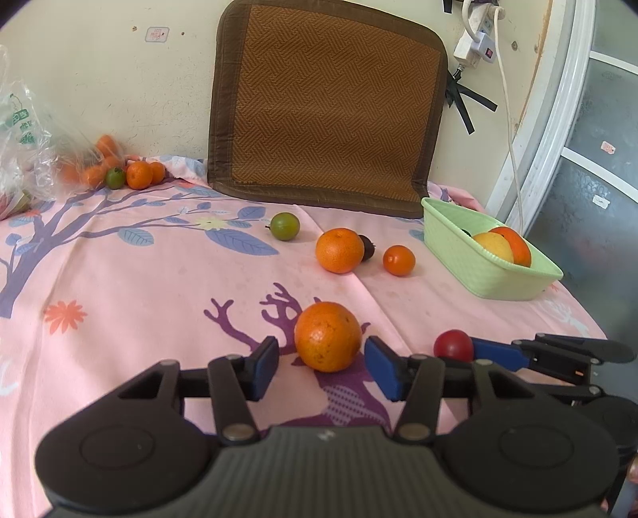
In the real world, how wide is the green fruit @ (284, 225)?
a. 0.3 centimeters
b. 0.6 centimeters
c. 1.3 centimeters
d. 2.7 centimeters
d
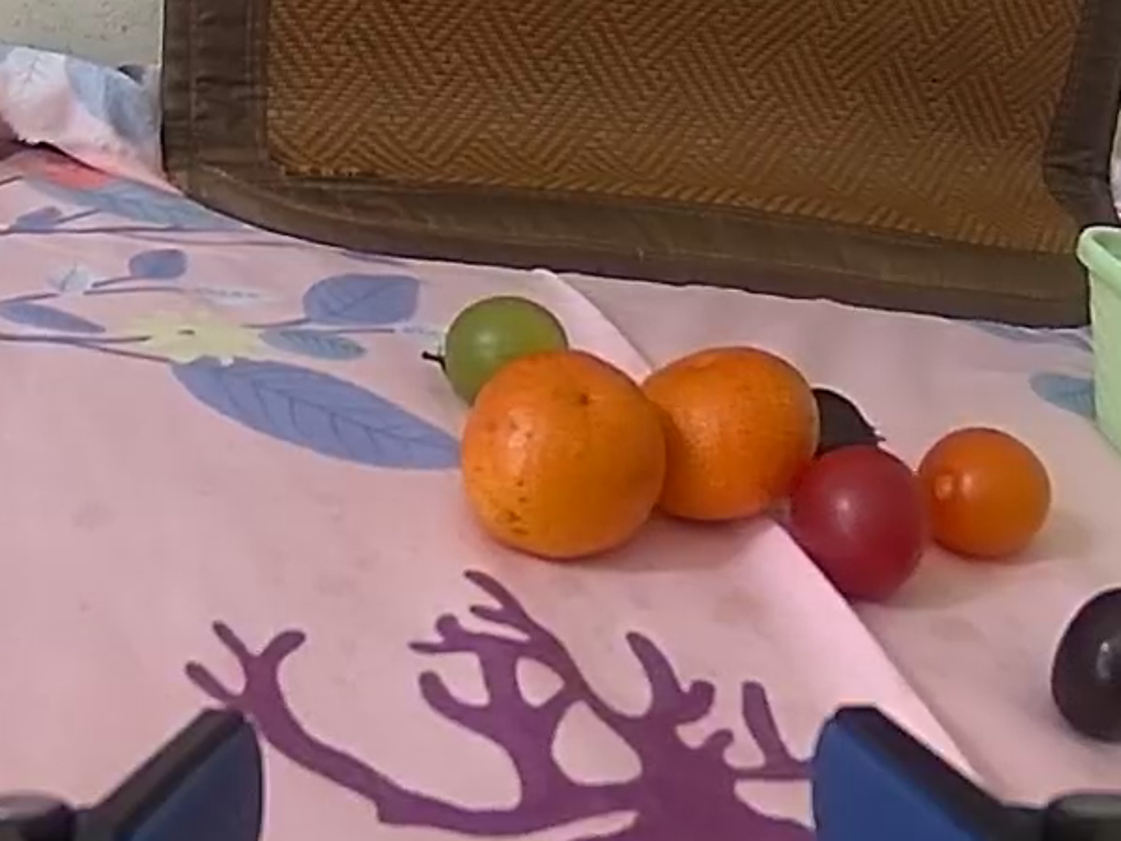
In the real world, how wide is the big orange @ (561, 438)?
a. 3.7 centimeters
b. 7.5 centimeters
a
